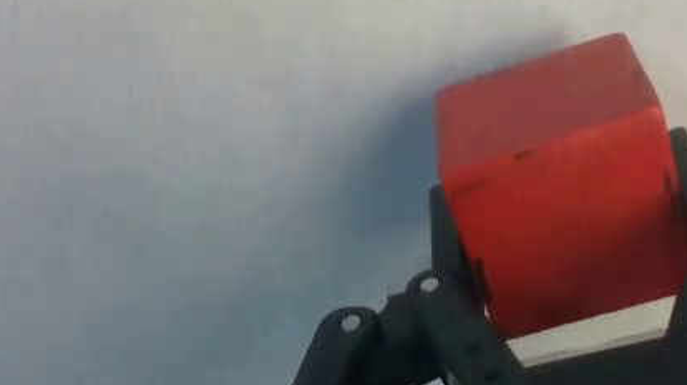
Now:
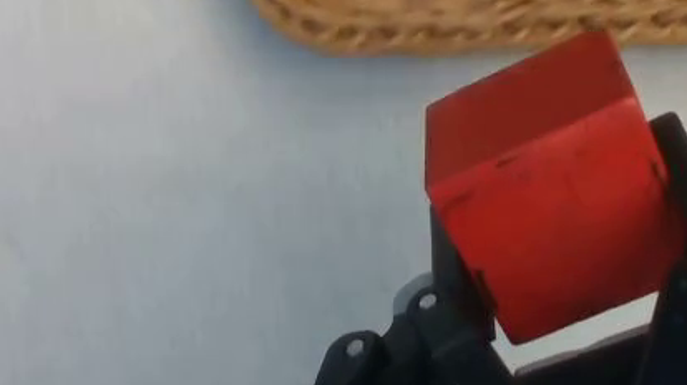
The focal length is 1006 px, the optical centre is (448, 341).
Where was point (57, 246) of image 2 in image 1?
out of view
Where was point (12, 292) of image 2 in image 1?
out of view
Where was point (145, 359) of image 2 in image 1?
out of view
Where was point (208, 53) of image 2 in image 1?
out of view
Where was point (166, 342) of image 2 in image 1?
out of view
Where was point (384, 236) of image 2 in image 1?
out of view
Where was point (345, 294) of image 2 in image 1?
out of view
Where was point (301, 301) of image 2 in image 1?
out of view
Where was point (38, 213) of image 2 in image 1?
out of view
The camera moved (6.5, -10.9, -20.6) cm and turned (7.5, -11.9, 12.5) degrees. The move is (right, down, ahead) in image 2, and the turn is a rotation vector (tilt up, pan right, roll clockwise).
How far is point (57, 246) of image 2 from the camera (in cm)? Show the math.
In image 1: out of view, so can't triangulate
Depth ≈ 44.3 cm
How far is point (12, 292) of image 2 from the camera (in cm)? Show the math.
In image 1: out of view, so can't triangulate
Depth ≈ 45.2 cm
